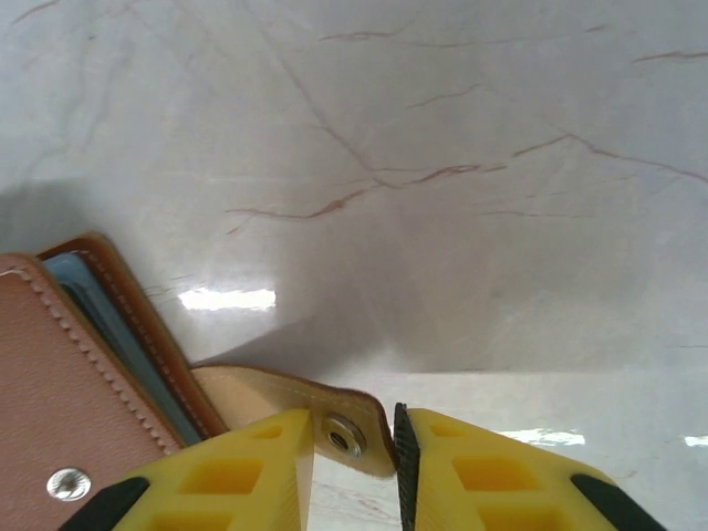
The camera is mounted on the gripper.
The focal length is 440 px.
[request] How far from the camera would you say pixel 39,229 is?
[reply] 9.9 centimeters.
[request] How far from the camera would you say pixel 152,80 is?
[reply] 8.2 centimeters.
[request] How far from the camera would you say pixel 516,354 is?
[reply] 10.1 centimeters.
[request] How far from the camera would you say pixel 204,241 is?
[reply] 9.6 centimeters.
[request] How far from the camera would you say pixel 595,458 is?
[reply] 11.2 centimeters.
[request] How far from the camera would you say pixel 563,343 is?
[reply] 9.8 centimeters.
